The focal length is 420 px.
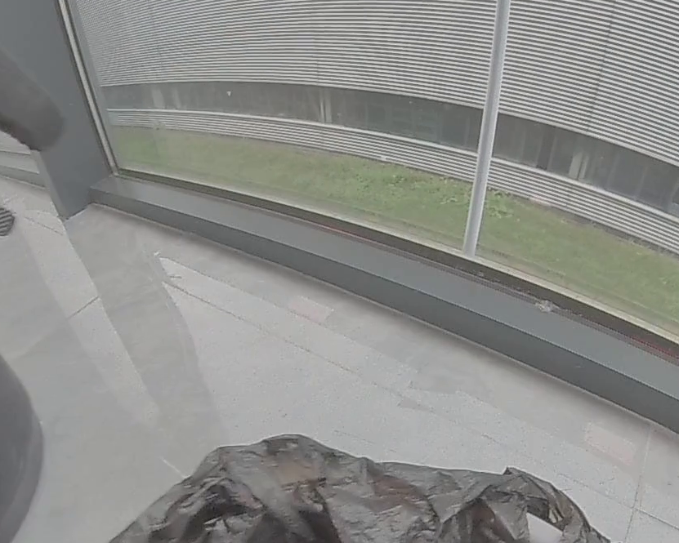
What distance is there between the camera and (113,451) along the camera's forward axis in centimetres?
41.0

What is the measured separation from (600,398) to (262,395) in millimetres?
404

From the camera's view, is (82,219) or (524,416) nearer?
(524,416)

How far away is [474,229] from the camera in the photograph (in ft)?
1.787

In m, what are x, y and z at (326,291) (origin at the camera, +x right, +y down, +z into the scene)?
(-0.019, 0.029, 0.616)

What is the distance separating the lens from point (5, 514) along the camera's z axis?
1.025 ft

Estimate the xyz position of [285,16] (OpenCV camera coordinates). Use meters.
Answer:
(-0.069, -0.343, 0.543)

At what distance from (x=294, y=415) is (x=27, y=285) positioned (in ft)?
2.019

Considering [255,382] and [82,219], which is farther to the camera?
[82,219]

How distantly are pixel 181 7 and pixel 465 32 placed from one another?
1.484 feet

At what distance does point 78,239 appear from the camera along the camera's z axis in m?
0.815

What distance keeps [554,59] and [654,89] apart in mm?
102

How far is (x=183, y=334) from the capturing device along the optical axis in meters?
0.559

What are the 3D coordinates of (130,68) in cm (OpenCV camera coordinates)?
(-39.6, -40.9, 76.5)

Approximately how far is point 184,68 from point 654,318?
31.06 inches

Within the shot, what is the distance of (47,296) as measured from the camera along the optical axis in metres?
0.664

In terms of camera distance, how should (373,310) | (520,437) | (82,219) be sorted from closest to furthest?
(520,437) → (373,310) → (82,219)

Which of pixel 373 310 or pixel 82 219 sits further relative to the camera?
pixel 82 219

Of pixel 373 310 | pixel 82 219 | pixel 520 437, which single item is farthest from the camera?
pixel 82 219

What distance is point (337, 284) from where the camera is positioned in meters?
0.614

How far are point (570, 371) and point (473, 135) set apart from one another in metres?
0.296

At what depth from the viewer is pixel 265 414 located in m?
0.447

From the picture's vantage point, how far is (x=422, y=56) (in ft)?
1.560
